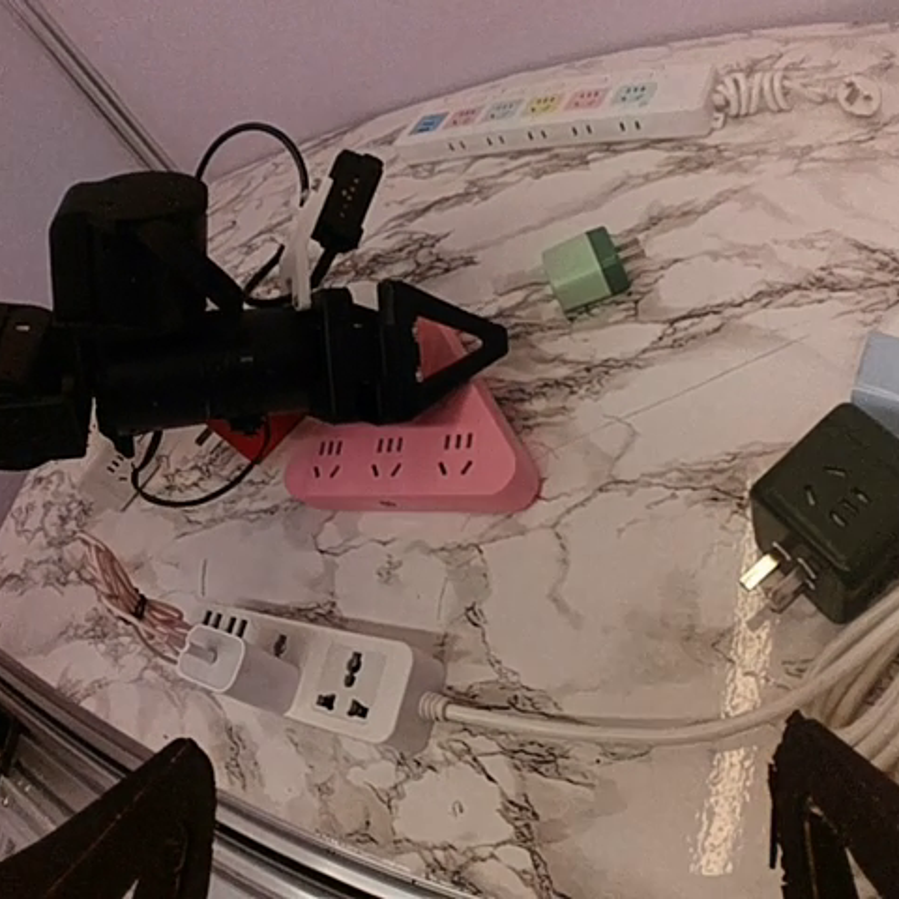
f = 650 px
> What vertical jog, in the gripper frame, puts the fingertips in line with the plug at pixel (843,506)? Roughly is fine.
2 centimetres down
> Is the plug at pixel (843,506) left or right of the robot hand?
right
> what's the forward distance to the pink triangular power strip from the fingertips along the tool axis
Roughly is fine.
23 centimetres
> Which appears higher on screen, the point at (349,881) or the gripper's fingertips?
the gripper's fingertips
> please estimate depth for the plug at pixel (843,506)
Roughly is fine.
20 centimetres
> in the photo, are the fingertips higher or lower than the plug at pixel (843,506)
lower
